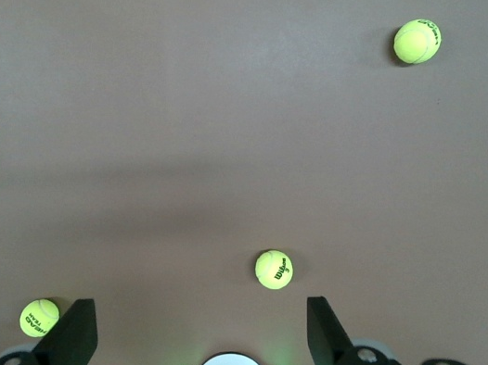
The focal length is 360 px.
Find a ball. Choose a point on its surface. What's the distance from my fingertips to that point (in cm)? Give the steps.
Where the fingertips would meet: at (202, 302), depth ≈ 16.4 cm
Ball: at (418, 40), depth ≈ 54.7 cm
Ahead = object depth - fingertip depth = 54.7 - 16.4 = 38.3 cm
Right of the fingertips ≈ 30.7 cm
Down from the fingertips ≈ -26.2 cm
Straight-line distance = √(ahead² + right² + down²) = √(38.3² + 30.7² + (-26.2)²) = 55.6 cm
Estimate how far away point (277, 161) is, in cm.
65.0
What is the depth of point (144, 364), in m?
0.74
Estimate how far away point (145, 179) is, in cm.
66.4
